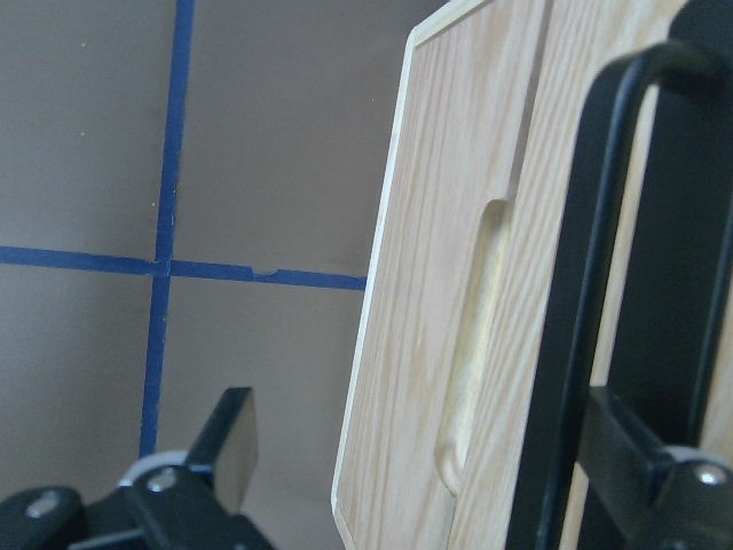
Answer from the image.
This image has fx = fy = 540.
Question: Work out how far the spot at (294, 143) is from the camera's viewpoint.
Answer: 33.7 cm.

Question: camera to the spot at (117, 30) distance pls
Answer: 29.9 cm.

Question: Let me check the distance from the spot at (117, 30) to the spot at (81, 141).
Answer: 6.5 cm.

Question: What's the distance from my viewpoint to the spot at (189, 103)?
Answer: 31.6 cm.

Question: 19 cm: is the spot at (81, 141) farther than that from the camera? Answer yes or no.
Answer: Yes.

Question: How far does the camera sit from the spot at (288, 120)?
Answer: 33.4 cm.

